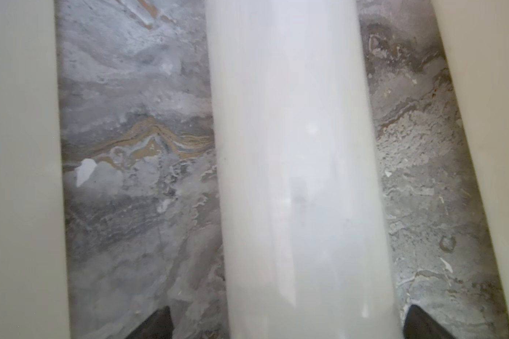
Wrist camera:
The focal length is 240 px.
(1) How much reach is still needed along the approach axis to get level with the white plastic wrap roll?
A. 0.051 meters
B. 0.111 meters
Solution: A
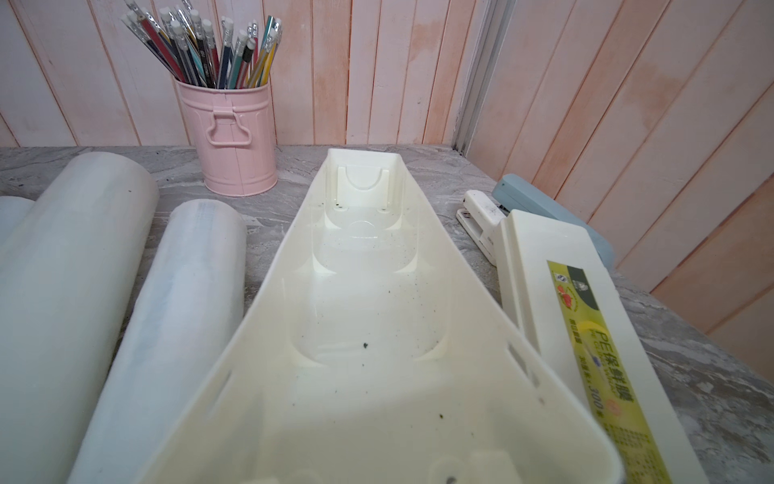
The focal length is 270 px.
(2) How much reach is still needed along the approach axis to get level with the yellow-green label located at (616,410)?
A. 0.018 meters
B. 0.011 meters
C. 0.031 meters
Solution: C
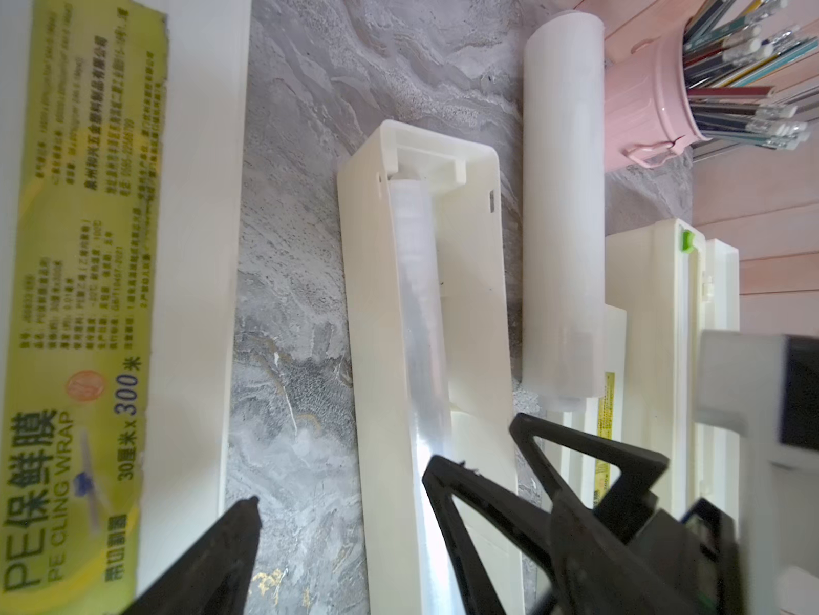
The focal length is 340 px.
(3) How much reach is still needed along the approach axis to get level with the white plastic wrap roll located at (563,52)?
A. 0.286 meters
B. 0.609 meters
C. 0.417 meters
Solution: A
